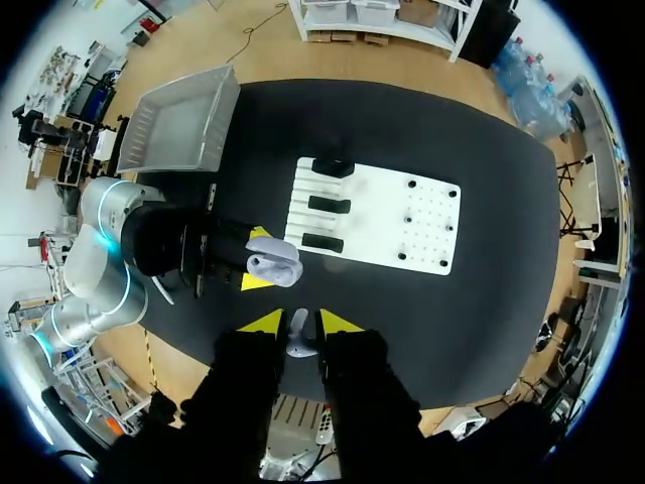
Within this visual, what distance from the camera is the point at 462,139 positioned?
0.986 ft

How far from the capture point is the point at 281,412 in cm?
48.9

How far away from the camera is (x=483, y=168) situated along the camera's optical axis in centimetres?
29.3

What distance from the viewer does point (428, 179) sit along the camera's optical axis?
313mm

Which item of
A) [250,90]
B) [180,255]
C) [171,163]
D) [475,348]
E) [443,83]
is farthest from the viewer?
[443,83]

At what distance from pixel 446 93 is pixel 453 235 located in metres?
1.306

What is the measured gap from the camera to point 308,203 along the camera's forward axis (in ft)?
1.076

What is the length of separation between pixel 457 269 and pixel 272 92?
1.640ft

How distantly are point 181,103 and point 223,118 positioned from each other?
22.3cm

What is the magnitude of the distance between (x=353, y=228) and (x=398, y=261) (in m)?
0.094

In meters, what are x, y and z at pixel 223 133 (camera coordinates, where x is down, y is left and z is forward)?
(-0.208, 0.176, 0.374)

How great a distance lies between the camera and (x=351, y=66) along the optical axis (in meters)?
1.070

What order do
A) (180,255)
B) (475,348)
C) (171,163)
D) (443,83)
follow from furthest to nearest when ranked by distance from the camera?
(443,83)
(171,163)
(475,348)
(180,255)

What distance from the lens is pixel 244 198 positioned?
14.99 inches

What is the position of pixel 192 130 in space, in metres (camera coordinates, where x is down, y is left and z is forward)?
(-0.252, 0.279, 0.411)

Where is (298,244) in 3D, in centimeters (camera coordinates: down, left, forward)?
(1.5, 1.8, 35.7)

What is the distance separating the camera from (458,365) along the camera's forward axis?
0.996 feet

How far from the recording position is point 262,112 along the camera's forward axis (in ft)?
1.229

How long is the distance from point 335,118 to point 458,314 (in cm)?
43.1

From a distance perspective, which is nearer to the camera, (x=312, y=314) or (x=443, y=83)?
(x=312, y=314)

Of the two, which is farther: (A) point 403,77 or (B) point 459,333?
(A) point 403,77

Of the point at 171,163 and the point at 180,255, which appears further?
the point at 171,163

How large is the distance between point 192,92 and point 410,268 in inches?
24.42
